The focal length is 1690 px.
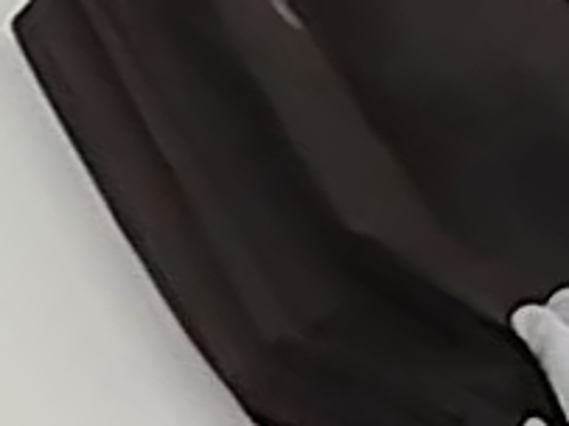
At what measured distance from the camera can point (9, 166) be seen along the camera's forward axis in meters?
0.792

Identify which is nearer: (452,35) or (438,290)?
(438,290)

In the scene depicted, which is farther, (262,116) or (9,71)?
(9,71)

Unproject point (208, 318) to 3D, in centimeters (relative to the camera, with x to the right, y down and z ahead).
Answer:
(-2.9, 4.1, 65.7)

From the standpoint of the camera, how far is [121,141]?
72.3 cm

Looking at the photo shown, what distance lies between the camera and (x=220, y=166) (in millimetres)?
668

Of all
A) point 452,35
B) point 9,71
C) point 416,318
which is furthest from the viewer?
point 9,71

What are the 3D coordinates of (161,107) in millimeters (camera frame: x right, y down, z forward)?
(-51, -44, 707)

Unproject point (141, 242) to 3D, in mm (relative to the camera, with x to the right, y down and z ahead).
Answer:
(-59, 12, 703)

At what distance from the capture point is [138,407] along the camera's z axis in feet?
2.178

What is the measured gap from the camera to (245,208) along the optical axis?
2.129 ft

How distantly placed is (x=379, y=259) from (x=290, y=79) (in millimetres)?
97

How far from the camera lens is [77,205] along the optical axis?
2.473 feet

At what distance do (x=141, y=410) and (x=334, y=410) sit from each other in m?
0.082

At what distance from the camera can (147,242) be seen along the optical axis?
2.292ft

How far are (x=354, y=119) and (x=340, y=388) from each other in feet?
0.394

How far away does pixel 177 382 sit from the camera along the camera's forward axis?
0.668 m

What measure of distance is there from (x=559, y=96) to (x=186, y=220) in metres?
0.163

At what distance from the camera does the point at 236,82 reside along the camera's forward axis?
68.0 centimetres

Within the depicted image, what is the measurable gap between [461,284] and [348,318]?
46 mm

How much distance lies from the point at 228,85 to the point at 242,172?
0.045 meters

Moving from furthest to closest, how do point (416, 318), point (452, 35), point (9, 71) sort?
1. point (9, 71)
2. point (452, 35)
3. point (416, 318)
